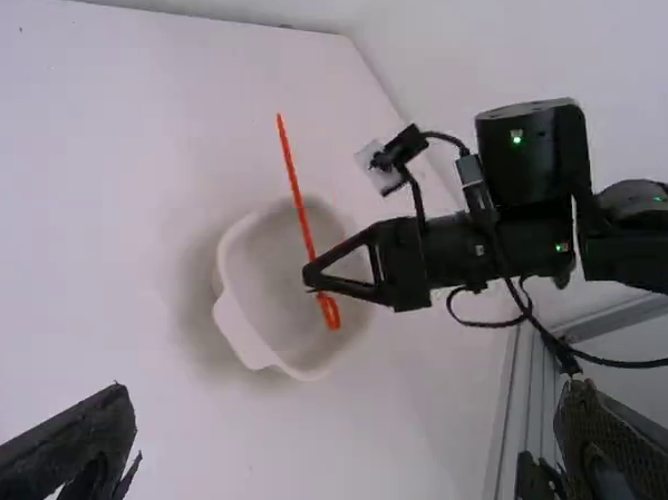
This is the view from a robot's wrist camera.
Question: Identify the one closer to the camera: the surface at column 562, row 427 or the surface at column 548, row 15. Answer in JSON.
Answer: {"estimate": "surface at column 562, row 427"}

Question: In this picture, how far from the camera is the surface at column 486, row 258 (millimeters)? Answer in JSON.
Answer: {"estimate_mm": 313}

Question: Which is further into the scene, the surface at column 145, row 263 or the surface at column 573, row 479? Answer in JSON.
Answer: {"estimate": "surface at column 145, row 263"}

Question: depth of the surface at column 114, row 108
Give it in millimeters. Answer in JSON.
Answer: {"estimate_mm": 369}

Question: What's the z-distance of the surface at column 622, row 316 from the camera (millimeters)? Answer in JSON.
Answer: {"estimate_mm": 821}

